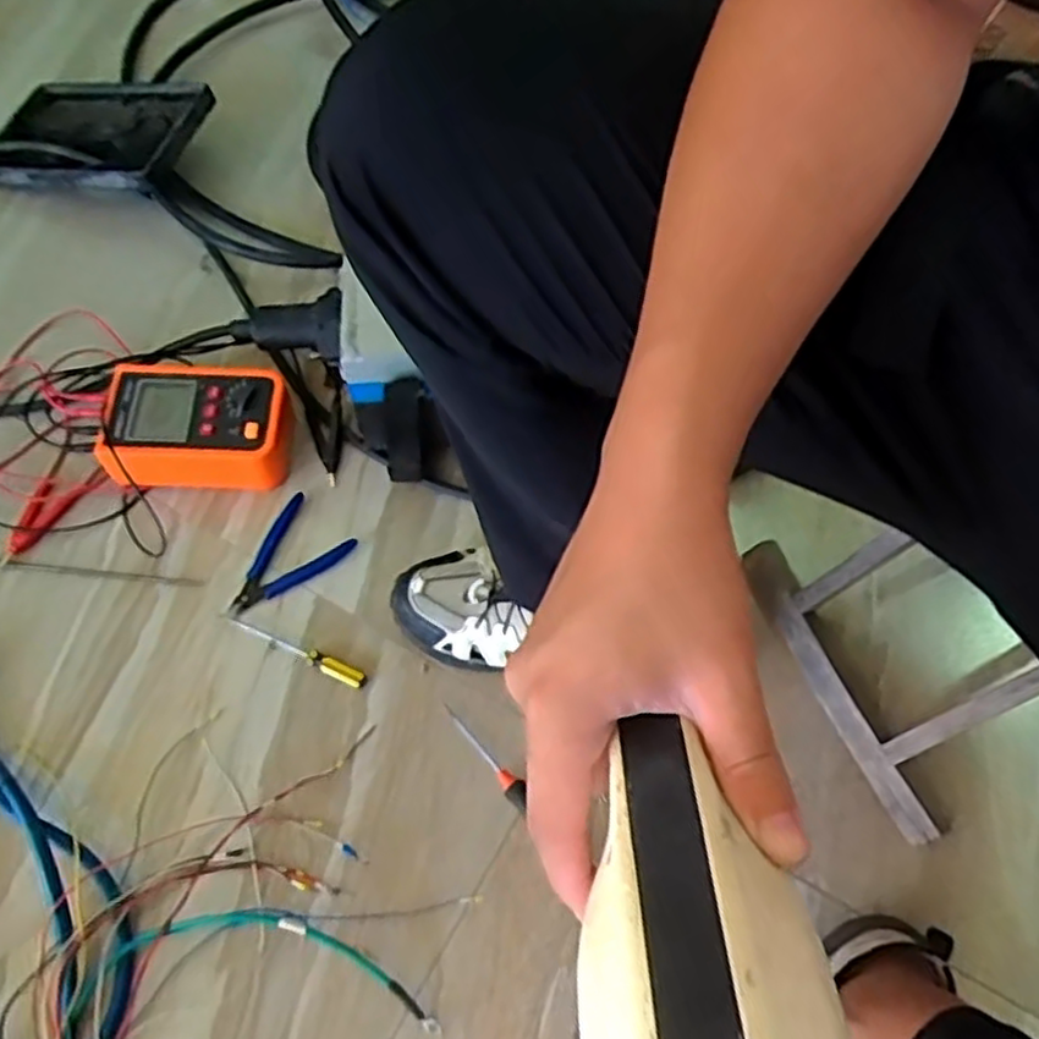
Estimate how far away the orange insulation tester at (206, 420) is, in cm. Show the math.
Edges: (102, 425), (292, 429)
Real span ~ 18.1 cm
Apparent span = sqrt((292 - 102)**2 + (429 - 425)**2) = 190 px
Focal length ~ 860 px
Distance from the camera = focal length * real span / apparent span = 860 * 18.1 / 190 = 81.9 cm
